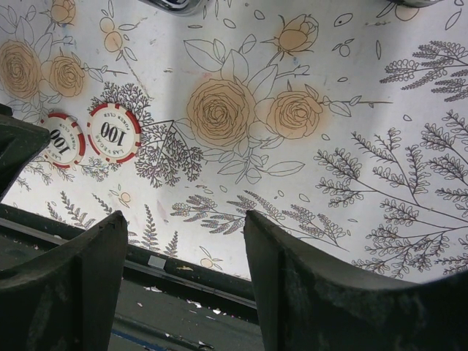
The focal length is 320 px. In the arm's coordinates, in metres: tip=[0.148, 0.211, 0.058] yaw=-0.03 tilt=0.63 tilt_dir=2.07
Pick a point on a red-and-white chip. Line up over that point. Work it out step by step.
Red-and-white chip: pixel (114, 129)
Where the gripper would land: (217, 180)
Gap right in the picture ≈ -0.069 m
Gap up in the picture ≈ 0.028 m
Picture right, in the arm's axes = (cos(yaw), sin(yaw)) = (cos(-0.03), sin(-0.03)) = (1.000, -0.030)
Picture up, in the arm's axes = (-sin(yaw), cos(yaw)) = (0.030, 1.000)
Move = gap right × picture right + gap up × picture up = -0.069 × (1.000, -0.030) + 0.028 × (0.030, 1.000) = (-0.068, 0.030) m
Goal = tip + move = (0.148, 0.211) + (-0.068, 0.030) = (0.080, 0.241) m
Length of the move = √((-0.068)² + 0.030²) = 0.074 m
Already lined up (within 0.02 m)? 0.074 ≥ 0.02, so no
